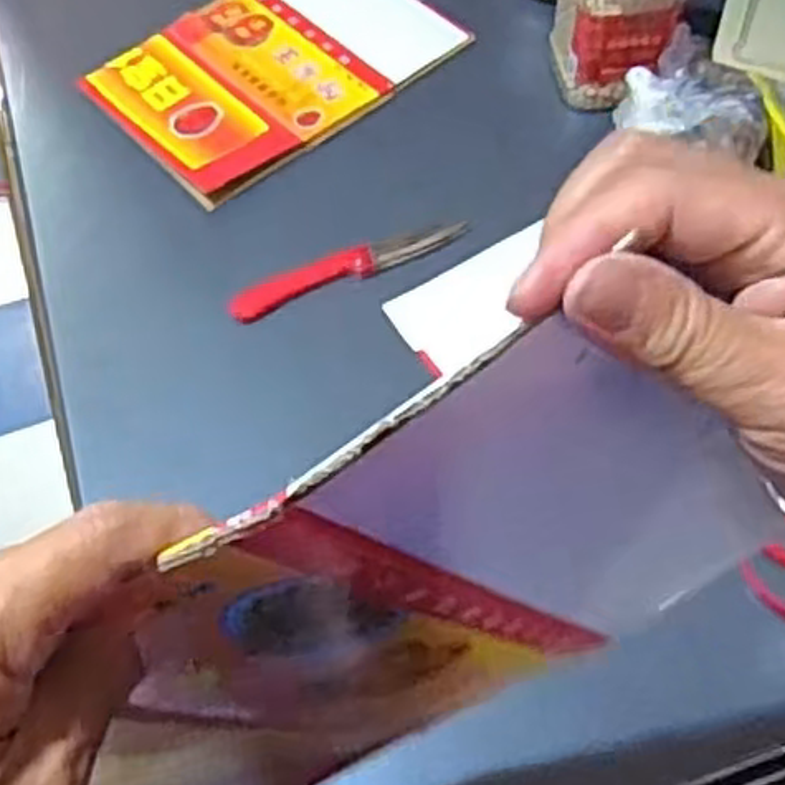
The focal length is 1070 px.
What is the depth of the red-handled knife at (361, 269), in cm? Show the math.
Edge pixels: (229, 315), (464, 223)
True span parallel to the image plane ≈ 19.8 cm
Span in pixels = √((464 − 229)² + (315 − 223)²) = 252 px
Depth = focal length × true span ÷ span in pixels = 1070 × 19.8 ÷ 252 = 84.1 cm
